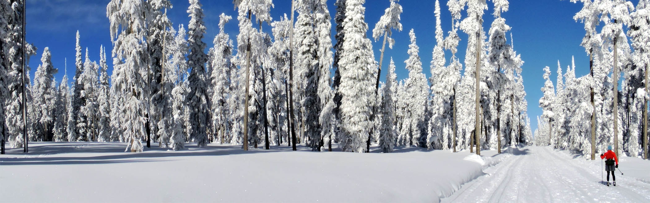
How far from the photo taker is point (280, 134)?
53.6m

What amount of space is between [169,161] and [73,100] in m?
56.4

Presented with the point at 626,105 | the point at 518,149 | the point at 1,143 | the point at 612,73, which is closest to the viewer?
the point at 1,143

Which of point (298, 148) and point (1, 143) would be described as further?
point (298, 148)

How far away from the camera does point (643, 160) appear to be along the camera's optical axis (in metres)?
25.3

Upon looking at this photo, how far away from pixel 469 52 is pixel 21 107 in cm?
4725

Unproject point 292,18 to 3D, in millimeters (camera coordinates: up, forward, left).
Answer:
(6431, 26781, 2543)

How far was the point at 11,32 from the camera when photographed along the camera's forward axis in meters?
24.2

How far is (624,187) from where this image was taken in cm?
1289

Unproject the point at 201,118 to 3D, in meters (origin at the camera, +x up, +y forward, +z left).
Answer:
(-1.60, 32.53, 11.70)

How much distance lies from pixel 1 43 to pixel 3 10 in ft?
6.82

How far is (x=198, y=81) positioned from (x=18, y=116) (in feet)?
49.5

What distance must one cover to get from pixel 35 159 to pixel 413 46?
3838 cm

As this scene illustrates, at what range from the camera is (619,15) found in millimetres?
23000

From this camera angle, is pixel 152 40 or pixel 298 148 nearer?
pixel 152 40

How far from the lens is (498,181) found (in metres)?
14.4

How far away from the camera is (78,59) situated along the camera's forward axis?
5619 cm

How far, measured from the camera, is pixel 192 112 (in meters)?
32.7

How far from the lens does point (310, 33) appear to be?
2686cm

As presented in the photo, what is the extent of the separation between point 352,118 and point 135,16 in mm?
14964

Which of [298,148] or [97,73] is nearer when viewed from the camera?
[298,148]

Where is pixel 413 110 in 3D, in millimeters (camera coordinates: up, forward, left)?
(-1273, 47906, -12282)

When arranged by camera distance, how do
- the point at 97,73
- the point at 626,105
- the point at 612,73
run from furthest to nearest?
the point at 97,73
the point at 626,105
the point at 612,73
